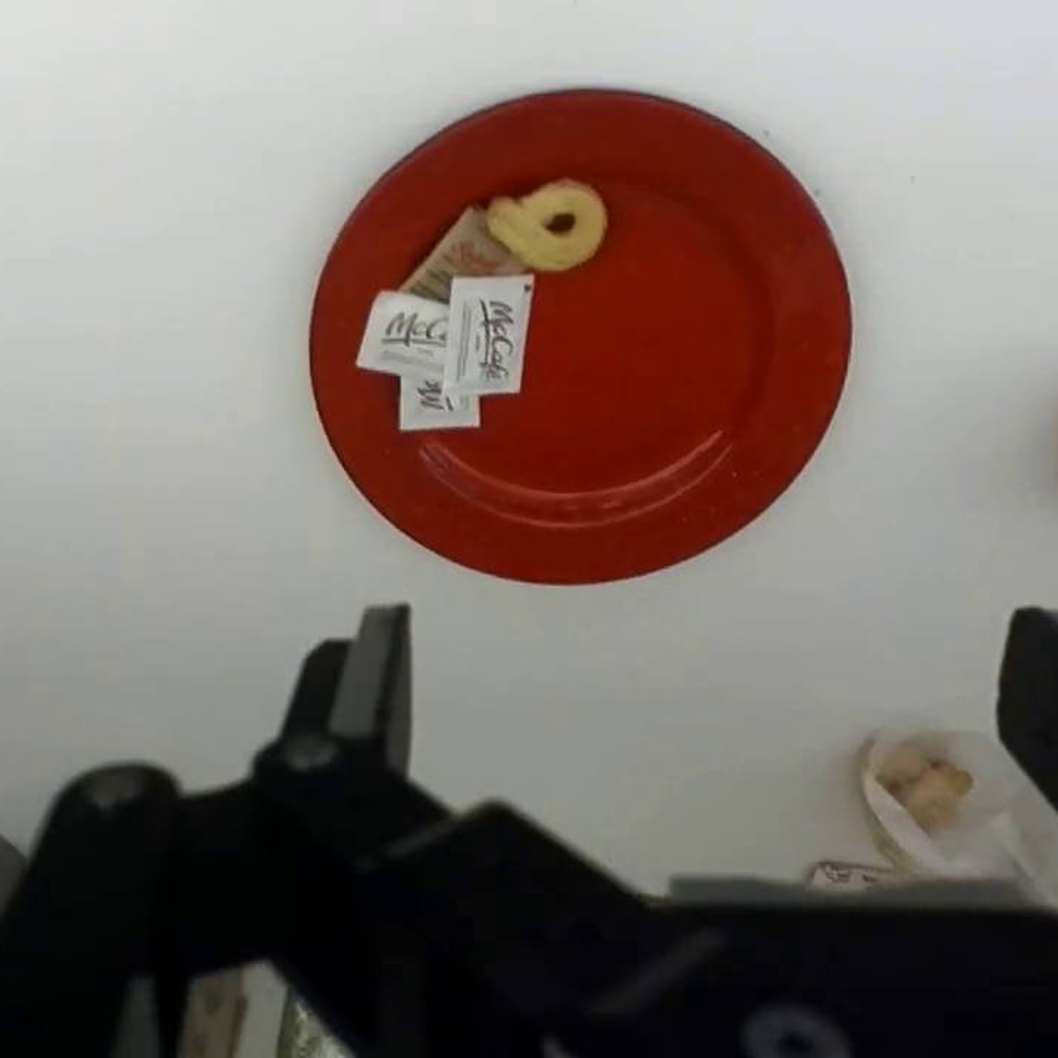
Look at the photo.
Length of the small white packet at column 492, row 296 (longest side) in centimeters? -> 6.2
Edge to edge, how wide is the small white packet at column 492, row 296 in centimeters? -> 3.8
How about the orange plate at column 663, row 423, does it exceed 20 centimetres across? Write 1 for yes and 0 for no. -> 1
